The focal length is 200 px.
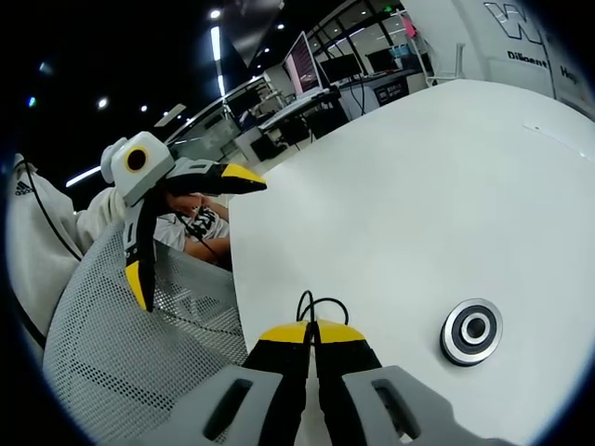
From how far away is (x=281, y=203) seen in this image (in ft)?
1.085

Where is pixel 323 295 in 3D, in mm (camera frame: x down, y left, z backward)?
(60, -16, -165)

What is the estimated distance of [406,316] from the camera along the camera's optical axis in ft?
0.383

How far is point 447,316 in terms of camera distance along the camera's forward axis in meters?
0.090

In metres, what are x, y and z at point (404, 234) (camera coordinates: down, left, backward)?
(0.006, -0.092, -0.168)

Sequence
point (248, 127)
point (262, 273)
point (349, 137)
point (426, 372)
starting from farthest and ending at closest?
point (248, 127) > point (349, 137) > point (262, 273) > point (426, 372)

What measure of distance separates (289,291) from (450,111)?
502 mm

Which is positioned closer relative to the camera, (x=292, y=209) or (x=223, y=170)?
(x=223, y=170)

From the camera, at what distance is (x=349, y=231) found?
8.14 inches

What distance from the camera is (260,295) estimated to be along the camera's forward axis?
7.88 inches

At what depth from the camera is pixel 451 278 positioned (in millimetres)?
116

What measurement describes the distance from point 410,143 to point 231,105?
3.642 meters

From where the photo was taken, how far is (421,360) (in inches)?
3.47

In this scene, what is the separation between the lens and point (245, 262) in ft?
0.850

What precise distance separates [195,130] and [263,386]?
20.060 ft

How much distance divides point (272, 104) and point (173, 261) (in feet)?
15.758

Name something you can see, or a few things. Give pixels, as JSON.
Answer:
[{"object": "rings", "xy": [316, 305]}, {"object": "wheel", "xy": [473, 329]}]

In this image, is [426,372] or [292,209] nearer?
[426,372]
